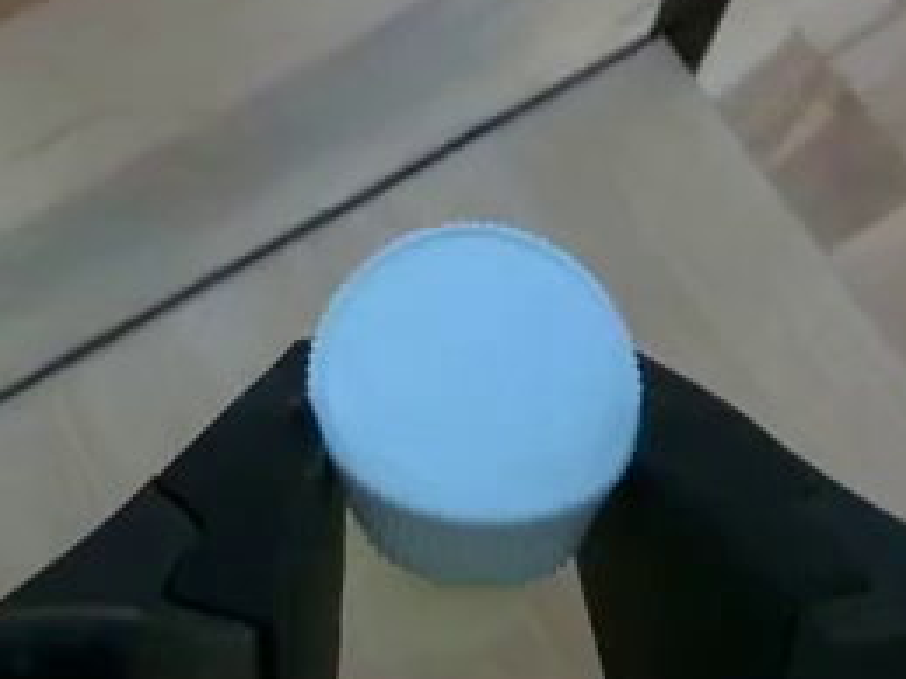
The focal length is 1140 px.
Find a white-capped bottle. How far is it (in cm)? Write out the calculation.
Position in the image: (473, 407)
Edges: (410, 235), (555, 573)
Size in pixels = sqrt((555 - 410)^2 + (573 - 235)^2) = 368 px
Real size ≈ 2.9 cm
Distance from the camera = focal length * real size / size in pixels = 1140 * 2.9 / 368 = 9.0 cm
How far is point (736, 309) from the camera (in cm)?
16.8
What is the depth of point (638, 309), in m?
0.17
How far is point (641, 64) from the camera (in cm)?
18.2
